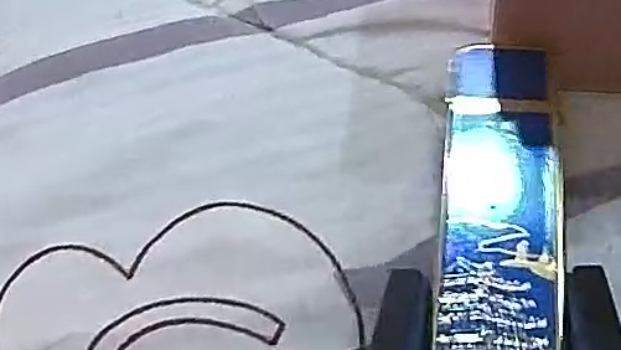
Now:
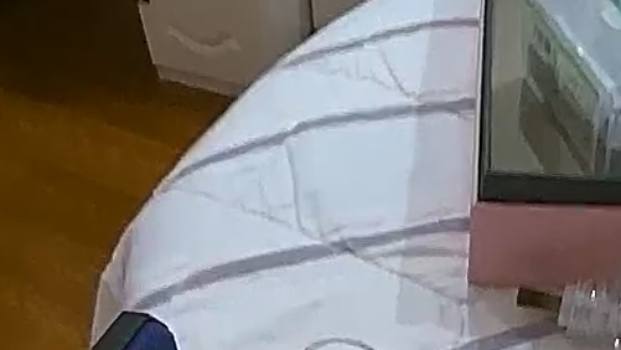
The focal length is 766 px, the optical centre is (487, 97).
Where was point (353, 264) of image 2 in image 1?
[269, 52]
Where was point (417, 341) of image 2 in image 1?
[388, 212]
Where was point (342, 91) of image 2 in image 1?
out of view
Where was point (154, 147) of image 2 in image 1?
out of view
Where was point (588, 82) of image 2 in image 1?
out of view
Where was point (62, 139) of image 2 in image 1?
out of view
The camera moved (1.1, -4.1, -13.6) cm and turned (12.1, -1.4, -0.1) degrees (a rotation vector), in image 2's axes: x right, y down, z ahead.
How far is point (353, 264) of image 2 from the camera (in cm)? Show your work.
Match in image 1: (269, 52)
Lens distortion: too large to triangulate
Depth by eye ≈ 28.4 cm
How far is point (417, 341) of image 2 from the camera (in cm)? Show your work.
Match in image 1: (388, 212)
Lens distortion: too large to triangulate
Depth by eye ≈ 26.1 cm
